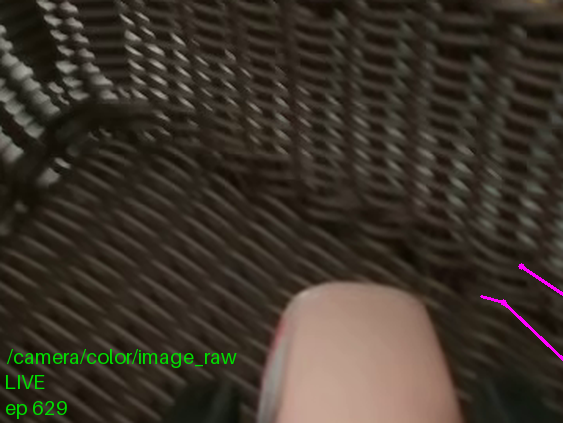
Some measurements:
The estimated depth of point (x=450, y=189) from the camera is 274 mm.
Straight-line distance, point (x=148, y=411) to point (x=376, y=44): 125 mm.
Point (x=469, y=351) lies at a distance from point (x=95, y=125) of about 156 mm.
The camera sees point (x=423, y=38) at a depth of 236 mm.
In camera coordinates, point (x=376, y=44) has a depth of 247 mm.
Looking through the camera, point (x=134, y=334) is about 299 mm away.
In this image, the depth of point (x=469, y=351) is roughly 280 mm.
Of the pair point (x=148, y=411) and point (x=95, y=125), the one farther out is point (x=95, y=125).
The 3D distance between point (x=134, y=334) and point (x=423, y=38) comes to 131 mm.
